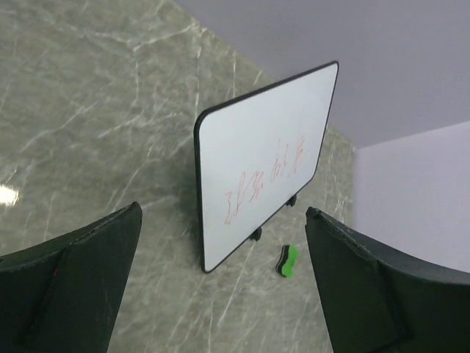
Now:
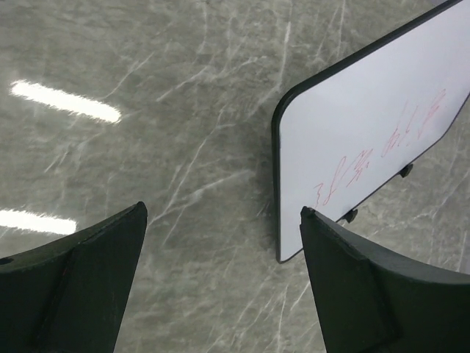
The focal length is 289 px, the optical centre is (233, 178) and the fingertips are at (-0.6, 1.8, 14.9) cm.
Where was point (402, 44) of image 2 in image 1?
[276, 94]
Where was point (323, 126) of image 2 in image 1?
[226, 142]
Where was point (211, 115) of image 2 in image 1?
[142, 151]
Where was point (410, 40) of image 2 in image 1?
[281, 92]
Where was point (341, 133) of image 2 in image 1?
[238, 151]
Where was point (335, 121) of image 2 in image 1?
[234, 140]
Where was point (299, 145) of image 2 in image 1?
[211, 152]
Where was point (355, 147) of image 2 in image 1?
[251, 166]
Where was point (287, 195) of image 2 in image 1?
[206, 198]
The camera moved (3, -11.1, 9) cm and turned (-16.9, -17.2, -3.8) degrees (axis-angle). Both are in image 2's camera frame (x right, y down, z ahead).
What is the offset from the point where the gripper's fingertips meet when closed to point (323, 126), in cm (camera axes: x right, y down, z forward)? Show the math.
In image 1: (226, 142)
Lens distortion: small
Without the rotation = (226, 142) rotated by (16.9, 17.2, 3.8) degrees = (325, 48)
Disparity in y = 48 − 126 = -78 px
Pixels from centre = 48 − 178 = -130 px
Depth = (focal length × move down − pixels from centre × move ahead) / disparity = (289 × (-11.1) − (-130) × 9) / (-78) = (-3207.9 − (-1170)) / (-78) = -2037.9 / (-78) = 26.1 cm
Right of the camera = (x − centre x) × depth / focal length = (323 − 233) × 26.1 / 289 = 8.1 cm
Down from the camera = (y − centre y) × depth / focal length = (126 − 178) × 26.1 / 289 = -4.7 cm
Offset = (right, down, depth) − fingertips = (8.1, -4.7, 26.1) − (-0.6, 1.8, 14.9) = (8.7, -6.5, 11.2) cm
If I closed now, would that point be between the fingertips? no
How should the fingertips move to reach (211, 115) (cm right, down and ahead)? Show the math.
In image 1: (142, 151)
Lens distortion: small
Without the rotation = (142, 151) rotated by (16.9, 17.2, 3.8) degrees = (234, 59)
Disparity in y = 59 − 115 = -56 px
Pixels from centre = 59 − 178 = -119 px
Depth = (focal length × move down − pixels from centre × move ahead) / disparity = (289 × (-11.1) − (-119) × 9) / (-56) = (-3207.9 − (-1071)) / (-56) = -2136.9 / (-56) = 38.2 cm
Right of the camera = (x − centre x) × depth / focal length = (211 − 233) × 38.2 / 289 = -2.9 cm
Down from the camera = (y − centre y) × depth / focal length = (115 − 178) × 38.2 / 289 = -8.3 cm
Offset = (right, down, depth) − fingertips = (-2.9, -8.3, 38.2) − (-0.6, 1.8, 14.9) = (-2.3, -10.1, 23.3) cm
If I closed now, would that point be between the fingertips? no
